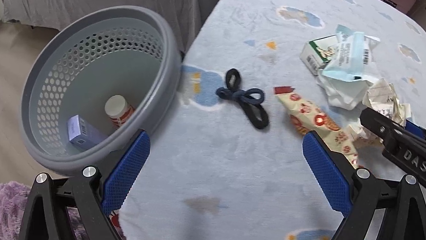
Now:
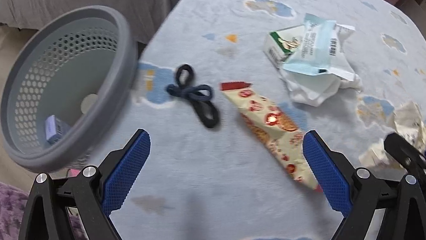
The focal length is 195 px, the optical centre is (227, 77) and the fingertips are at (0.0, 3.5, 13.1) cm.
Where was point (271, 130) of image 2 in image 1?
[319, 129]
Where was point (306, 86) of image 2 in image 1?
[342, 91]
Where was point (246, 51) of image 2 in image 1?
[285, 57]
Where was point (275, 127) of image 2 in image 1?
[323, 127]
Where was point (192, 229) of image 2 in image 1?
[245, 226]
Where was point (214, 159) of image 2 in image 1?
[265, 158]
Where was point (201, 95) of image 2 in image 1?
[252, 98]
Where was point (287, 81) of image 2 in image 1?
[326, 86]
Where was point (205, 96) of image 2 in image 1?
[256, 99]
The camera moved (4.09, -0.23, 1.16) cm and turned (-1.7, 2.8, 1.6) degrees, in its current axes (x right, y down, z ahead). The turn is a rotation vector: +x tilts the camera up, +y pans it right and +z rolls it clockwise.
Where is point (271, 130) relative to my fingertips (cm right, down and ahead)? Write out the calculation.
Same point in image 1: (319, 129)
Lens distortion: too large to triangulate
Estimated depth ~ 15.4 cm
Right of the camera ~ 3.6 cm
Down from the camera ~ 4.4 cm
From the fingertips = (right, down, depth) - fingertips = (3.6, 4.4, 15.4) - (0.0, 3.5, 13.1) = (3.6, 0.9, 2.3) cm
Between the fingers? no
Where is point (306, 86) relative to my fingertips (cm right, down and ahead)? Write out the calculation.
Same point in image 1: (342, 91)
Lens distortion: too large to triangulate
Estimated depth ~ 19.1 cm
Right of the camera ~ 8.3 cm
Down from the camera ~ 1.0 cm
From the fingertips = (right, down, depth) - fingertips = (8.3, 1.0, 19.1) - (0.0, 3.5, 13.1) = (8.3, -2.5, 6.0) cm
Between the fingers? no
